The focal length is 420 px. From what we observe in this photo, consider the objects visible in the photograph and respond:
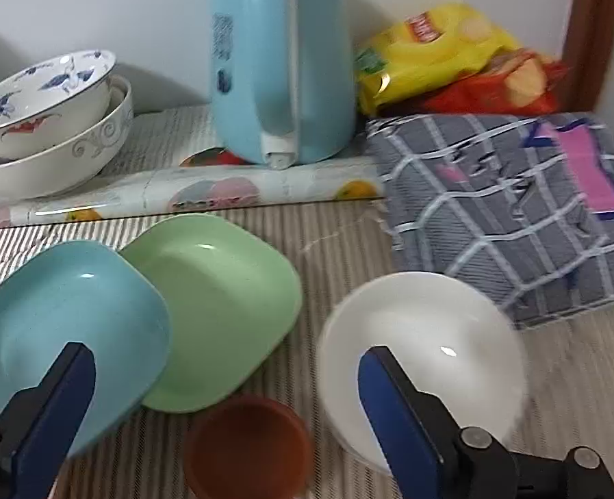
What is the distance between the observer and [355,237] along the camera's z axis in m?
0.349

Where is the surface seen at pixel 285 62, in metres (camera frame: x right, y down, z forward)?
(-0.011, -0.125, 0.264)

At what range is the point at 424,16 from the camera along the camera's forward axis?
399 millimetres

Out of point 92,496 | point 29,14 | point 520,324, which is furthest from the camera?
point 29,14

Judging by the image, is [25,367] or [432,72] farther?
[432,72]

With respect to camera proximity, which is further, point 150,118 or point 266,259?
point 150,118

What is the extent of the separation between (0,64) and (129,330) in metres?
0.425

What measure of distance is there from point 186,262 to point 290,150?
13.4 cm

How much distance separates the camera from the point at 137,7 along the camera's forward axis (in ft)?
1.272

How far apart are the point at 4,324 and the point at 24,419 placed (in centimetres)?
22.7

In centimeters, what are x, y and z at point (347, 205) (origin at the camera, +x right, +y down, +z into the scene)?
(3.6, -3.8, 37.1)

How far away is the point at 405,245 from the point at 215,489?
0.216 meters

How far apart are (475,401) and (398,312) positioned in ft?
0.247

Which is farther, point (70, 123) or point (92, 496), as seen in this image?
point (70, 123)

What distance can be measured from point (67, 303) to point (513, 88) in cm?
41.7

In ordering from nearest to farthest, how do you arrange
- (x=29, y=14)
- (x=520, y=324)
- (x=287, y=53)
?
1. (x=287, y=53)
2. (x=520, y=324)
3. (x=29, y=14)

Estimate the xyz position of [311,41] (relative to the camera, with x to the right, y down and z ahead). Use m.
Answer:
(0.009, -0.168, 0.314)

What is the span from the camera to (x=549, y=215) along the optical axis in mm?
316

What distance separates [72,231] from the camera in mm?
347

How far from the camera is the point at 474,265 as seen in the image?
26.2cm

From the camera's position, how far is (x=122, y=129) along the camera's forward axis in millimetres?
366

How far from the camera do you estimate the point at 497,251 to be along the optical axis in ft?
0.853

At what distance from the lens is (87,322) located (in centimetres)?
24.7
